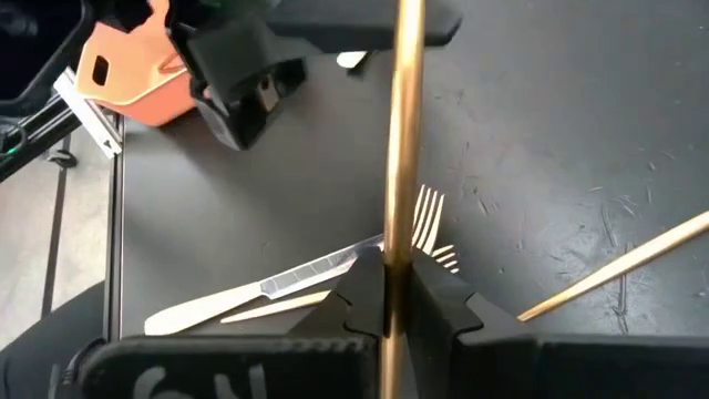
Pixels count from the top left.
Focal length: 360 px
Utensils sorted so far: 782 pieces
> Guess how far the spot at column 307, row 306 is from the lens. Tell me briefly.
Estimated at 10.1in.
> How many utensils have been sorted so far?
So far, 782 pieces have been sorted.
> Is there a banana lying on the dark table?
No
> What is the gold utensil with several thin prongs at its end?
A fork
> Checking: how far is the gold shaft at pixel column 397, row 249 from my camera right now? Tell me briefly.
3.6in from the camera.
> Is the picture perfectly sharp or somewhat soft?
Somewhat soft
